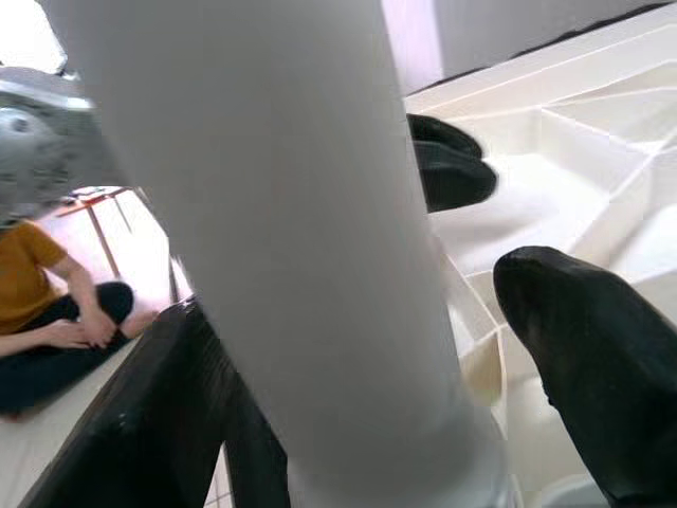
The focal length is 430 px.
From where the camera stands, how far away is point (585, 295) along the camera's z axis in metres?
0.069

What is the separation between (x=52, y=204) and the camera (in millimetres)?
235

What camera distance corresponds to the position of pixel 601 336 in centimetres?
6.4

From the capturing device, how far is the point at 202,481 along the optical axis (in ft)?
0.221

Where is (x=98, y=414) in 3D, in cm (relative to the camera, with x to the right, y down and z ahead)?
(-3.3, 2.3, 5.9)

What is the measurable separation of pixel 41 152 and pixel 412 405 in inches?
9.09

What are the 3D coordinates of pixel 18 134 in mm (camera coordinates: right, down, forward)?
(-156, -55, 206)

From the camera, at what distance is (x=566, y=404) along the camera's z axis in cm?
7.2

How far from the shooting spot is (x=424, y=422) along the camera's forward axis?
66 mm

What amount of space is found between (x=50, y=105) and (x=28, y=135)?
0.019 metres

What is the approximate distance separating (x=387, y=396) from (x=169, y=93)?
49 millimetres

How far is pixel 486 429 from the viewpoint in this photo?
8.0cm

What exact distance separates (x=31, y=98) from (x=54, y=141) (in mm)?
21

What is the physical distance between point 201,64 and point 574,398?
75 millimetres

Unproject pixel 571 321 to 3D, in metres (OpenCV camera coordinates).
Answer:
(0.039, 0.012, 0.071)

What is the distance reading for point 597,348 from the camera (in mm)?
64

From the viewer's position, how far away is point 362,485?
0.068 m

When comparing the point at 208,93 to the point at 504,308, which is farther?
the point at 504,308

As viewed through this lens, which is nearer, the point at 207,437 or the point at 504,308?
the point at 207,437

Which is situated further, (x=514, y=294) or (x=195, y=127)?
(x=514, y=294)

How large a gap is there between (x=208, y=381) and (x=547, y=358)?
0.197 feet
